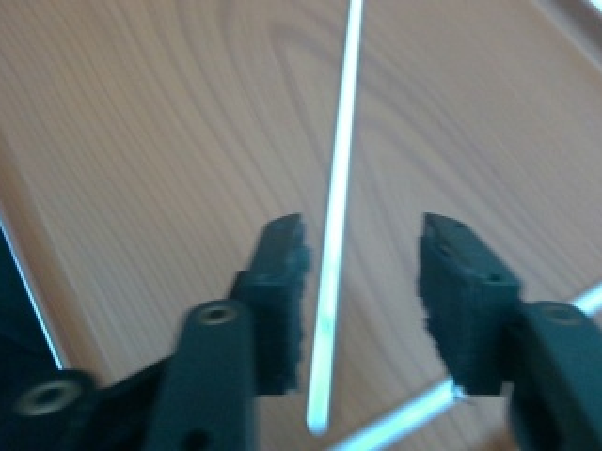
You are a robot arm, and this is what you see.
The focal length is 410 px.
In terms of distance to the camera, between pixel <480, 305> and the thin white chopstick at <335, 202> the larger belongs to the thin white chopstick at <335, 202>.
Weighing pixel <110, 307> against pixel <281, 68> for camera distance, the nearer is pixel <110, 307>.
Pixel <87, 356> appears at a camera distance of 158 millimetres.
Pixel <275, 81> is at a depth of 187 millimetres.
